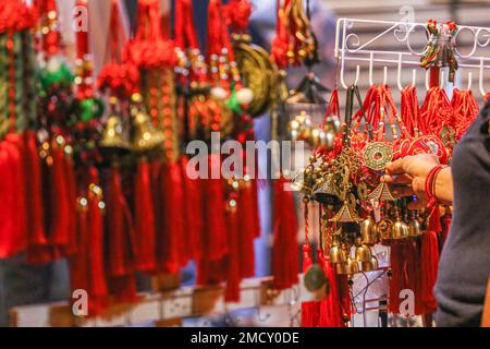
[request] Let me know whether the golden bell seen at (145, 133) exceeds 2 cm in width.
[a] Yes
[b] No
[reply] [a] Yes
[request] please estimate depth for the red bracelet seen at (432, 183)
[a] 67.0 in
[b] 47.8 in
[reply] [a] 67.0 in
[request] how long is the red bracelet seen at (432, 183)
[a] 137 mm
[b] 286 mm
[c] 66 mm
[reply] [c] 66 mm
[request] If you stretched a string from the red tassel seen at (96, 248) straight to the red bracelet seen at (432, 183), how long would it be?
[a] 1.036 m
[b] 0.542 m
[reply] [b] 0.542 m
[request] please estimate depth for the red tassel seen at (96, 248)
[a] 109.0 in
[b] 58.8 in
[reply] [b] 58.8 in
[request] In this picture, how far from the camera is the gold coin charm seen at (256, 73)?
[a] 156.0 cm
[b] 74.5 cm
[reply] [a] 156.0 cm
